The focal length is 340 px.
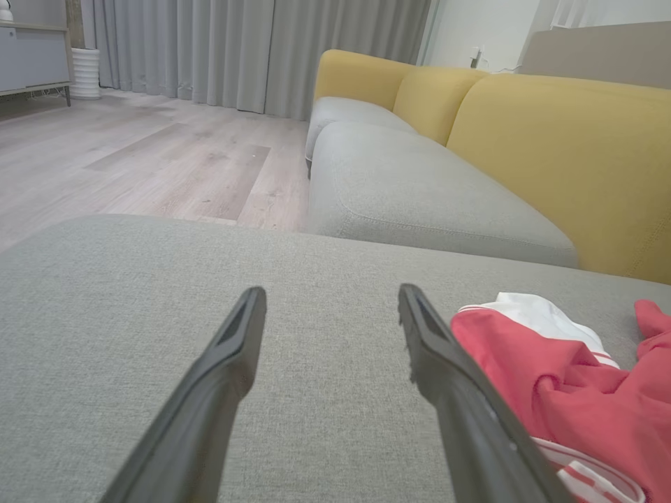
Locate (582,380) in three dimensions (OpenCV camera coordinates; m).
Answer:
(0.182, 0.095, 0.244)

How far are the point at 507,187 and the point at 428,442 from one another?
3.531 ft

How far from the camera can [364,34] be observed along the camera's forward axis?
339.0 centimetres

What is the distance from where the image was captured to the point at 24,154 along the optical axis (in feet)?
4.914

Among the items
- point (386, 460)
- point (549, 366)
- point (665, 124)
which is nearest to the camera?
point (386, 460)

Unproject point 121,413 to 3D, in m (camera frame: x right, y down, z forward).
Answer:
(-0.128, 0.097, 0.194)

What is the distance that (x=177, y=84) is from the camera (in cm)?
348.6

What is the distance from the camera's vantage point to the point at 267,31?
3316 millimetres

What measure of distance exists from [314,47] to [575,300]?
145.43 inches

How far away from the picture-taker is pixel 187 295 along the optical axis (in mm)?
296

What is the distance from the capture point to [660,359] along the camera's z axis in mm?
268

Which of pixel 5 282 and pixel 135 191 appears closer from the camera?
pixel 5 282

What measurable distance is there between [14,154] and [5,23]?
0.937m

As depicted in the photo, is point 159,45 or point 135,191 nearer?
point 135,191

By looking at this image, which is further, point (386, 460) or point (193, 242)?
point (193, 242)

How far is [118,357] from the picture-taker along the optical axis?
0.745ft

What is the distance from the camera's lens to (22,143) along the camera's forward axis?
161.4 cm

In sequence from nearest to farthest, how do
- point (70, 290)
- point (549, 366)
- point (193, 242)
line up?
point (549, 366), point (70, 290), point (193, 242)

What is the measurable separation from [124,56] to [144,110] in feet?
3.592

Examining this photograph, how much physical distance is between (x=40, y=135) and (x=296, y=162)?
1.391 m

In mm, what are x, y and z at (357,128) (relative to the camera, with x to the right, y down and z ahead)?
(87, -487, 1373)

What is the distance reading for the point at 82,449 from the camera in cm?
17.3

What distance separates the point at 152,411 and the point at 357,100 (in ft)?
9.132
